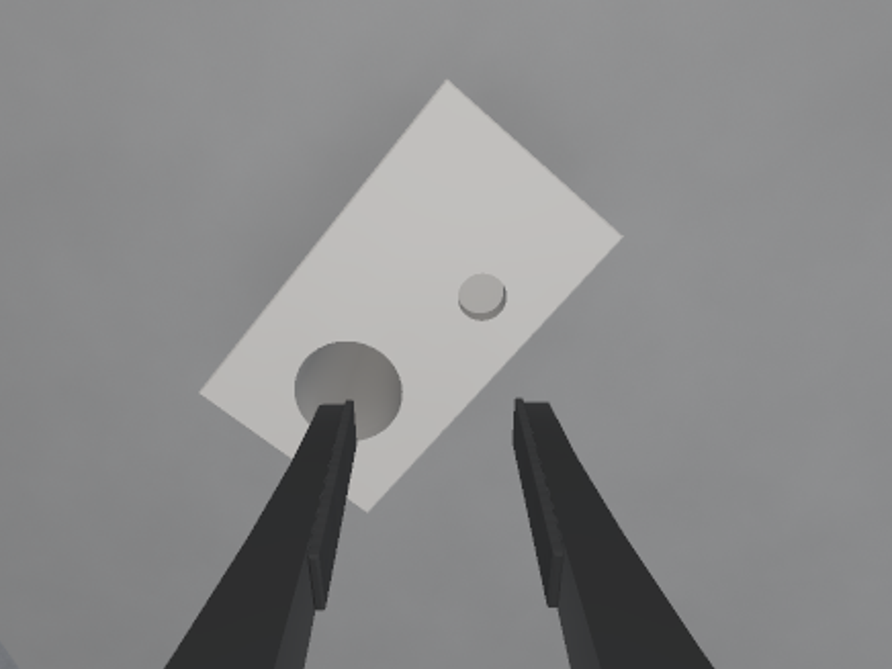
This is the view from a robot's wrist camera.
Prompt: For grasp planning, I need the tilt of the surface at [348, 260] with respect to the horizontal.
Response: about 0 deg

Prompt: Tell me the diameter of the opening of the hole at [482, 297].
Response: about 11 millimeters

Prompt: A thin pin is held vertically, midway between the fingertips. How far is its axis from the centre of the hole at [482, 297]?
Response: about 24 millimeters

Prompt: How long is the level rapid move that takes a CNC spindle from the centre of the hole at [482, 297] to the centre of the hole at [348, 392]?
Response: about 40 millimeters

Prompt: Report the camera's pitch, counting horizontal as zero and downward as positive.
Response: about 71 deg

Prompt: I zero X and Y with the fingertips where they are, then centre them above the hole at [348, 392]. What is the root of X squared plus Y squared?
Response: about 21 millimeters

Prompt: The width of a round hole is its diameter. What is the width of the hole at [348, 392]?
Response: about 27 millimeters

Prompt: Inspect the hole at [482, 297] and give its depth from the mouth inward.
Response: about 6 millimeters

